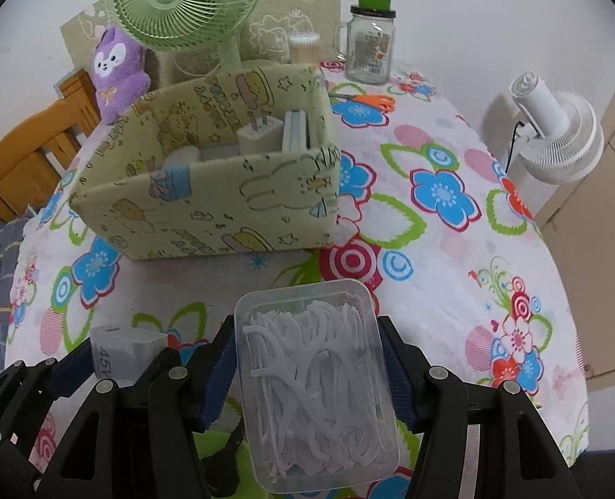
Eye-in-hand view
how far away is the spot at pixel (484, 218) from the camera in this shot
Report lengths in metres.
0.225

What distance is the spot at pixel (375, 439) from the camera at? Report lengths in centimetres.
8.4

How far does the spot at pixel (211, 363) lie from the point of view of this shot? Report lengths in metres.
0.080

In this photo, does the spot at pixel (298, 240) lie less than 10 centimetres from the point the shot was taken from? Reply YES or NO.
NO

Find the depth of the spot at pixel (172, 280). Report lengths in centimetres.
20.4

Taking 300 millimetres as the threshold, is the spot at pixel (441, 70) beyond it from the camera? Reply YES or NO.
YES

